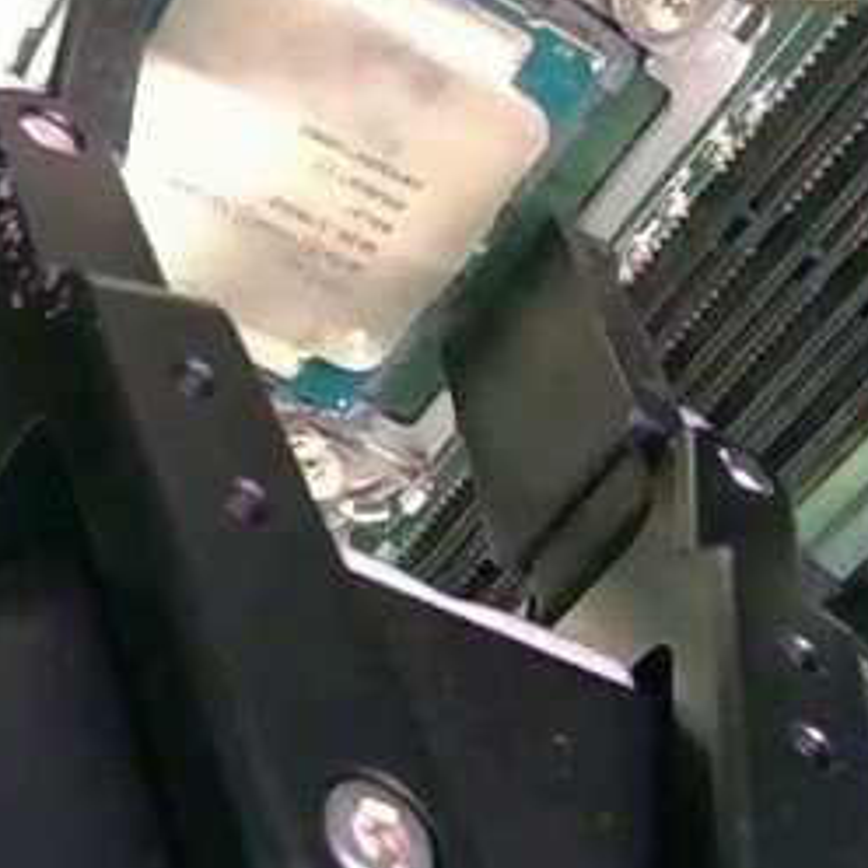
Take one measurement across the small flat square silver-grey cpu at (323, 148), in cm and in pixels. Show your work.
Actual size ≈ 4.5 cm
Endpoints: (144, 48), (492, 242)
Size in the image = √((492 − 144)² + (242 − 48)²) = 398 px
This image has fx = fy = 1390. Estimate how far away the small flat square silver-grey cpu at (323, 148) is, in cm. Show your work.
Depth = focal length × actual size ÷ size in the image = 1390 × 4.5 ÷ 398 = 15.7 cm
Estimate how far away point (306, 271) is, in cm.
15.7
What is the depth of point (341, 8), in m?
0.143
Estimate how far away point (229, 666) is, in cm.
6.6
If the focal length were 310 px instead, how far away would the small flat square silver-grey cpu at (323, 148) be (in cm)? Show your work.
Depth = focal length × actual size ÷ size in the image = 310 × 4.5 ÷ 398 = 3.5 cm
